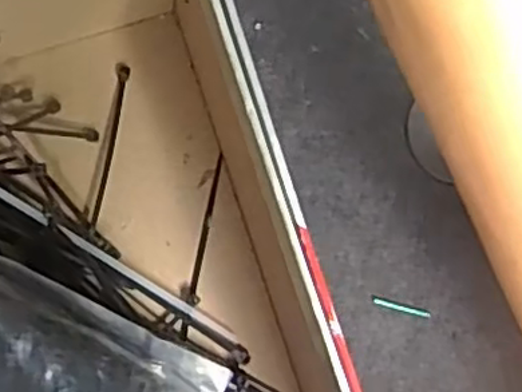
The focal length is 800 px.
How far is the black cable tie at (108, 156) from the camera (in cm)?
31.7
